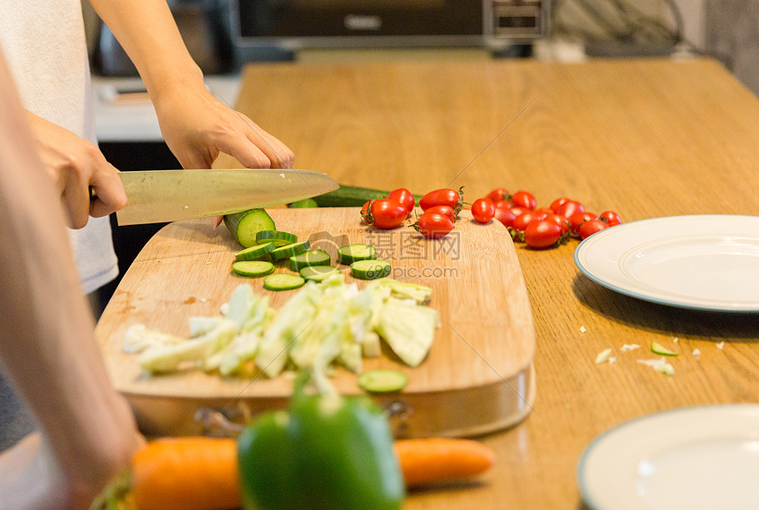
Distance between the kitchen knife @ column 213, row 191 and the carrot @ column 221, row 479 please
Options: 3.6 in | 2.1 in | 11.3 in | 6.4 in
11.3 in

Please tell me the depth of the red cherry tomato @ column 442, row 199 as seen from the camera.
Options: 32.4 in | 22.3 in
32.4 in

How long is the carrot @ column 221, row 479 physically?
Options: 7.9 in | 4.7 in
7.9 in

